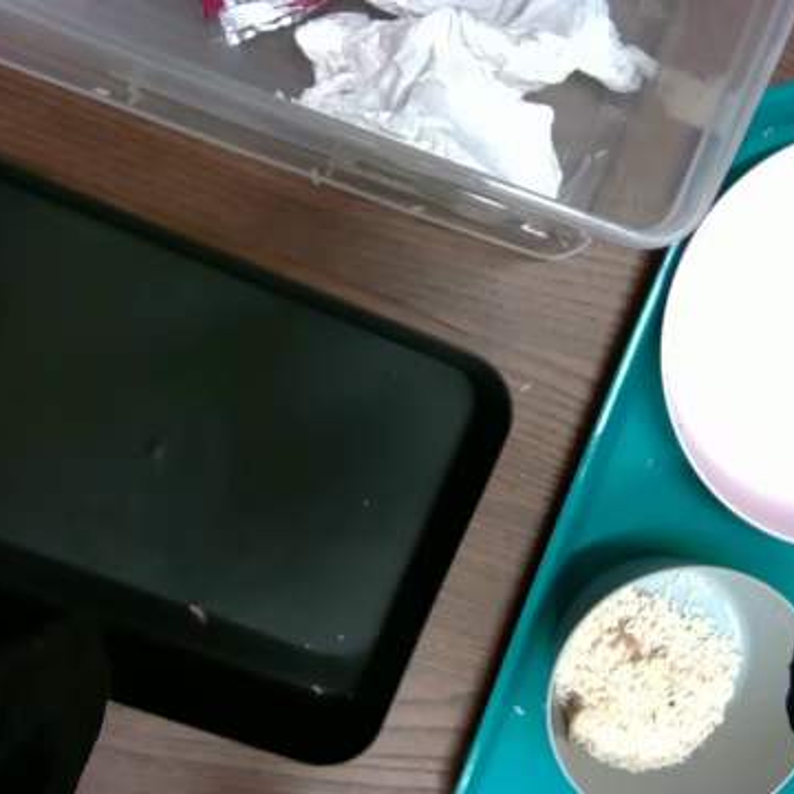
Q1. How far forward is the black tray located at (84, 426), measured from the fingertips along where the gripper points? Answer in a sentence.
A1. The forward offset of the black tray located at (84, 426) from the gripper's fingertips along the gripper's pointing direction is 0.203m.

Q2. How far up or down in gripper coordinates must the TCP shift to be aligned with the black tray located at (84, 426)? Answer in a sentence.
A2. The up/down offset of the black tray located at (84, 426) from the tool axis, in the tool frame, is 0.076m down.

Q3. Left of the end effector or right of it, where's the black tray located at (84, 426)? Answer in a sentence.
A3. With respect to the fingers, the black tray located at (84, 426) is located on the left.

